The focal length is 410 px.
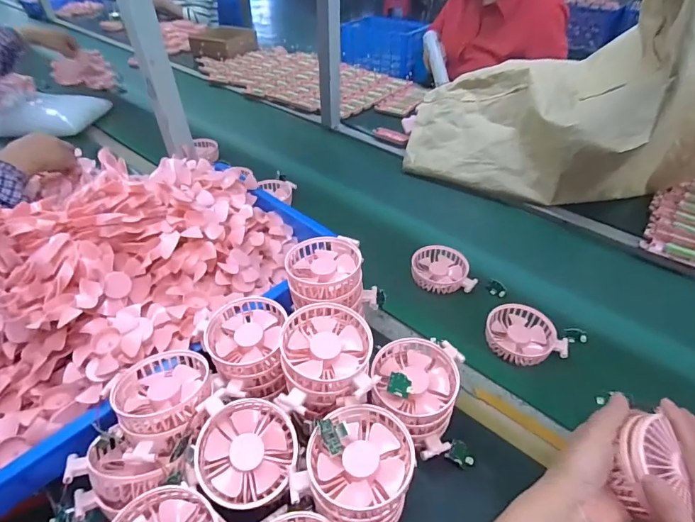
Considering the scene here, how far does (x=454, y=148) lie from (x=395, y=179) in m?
0.146

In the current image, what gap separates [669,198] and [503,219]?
0.354m

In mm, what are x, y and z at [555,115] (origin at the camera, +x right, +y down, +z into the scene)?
(403, -282, 785)

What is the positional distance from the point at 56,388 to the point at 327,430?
343 millimetres

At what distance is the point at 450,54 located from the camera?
4.424ft

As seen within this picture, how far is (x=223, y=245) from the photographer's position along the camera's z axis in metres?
0.579

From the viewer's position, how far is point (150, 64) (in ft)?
2.139

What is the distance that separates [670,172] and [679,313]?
0.917ft

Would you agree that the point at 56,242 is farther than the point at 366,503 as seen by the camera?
Yes

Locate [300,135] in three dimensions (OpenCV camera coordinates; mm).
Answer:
(-124, -329, 1066)

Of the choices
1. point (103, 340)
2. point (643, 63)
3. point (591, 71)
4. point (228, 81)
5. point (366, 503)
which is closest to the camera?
point (366, 503)

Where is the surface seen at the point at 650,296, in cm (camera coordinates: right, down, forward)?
(54.6, 6.3, 73.1)

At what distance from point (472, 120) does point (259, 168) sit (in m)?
0.511

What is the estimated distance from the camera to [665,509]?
30.8 cm

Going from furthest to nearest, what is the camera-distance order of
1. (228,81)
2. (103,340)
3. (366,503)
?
(228,81) → (103,340) → (366,503)

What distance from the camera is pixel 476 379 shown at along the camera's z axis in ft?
1.728

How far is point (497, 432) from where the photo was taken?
18.64 inches

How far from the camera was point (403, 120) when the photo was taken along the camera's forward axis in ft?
3.551

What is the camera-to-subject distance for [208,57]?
4.743ft

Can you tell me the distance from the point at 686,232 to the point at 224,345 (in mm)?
792

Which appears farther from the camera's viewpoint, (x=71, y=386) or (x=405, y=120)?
(x=405, y=120)

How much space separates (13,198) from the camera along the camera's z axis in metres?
0.690
